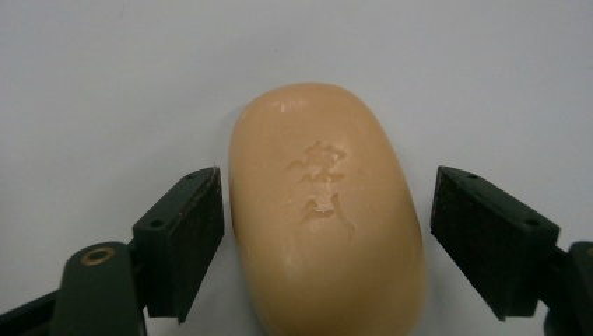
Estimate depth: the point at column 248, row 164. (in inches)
3.9 inches
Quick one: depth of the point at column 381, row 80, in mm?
137 millimeters
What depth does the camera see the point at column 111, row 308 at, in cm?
5.0 centimeters
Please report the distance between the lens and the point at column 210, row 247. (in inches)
3.3 inches
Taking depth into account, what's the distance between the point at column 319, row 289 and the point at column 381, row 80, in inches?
3.8 inches
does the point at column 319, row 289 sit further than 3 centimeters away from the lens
yes
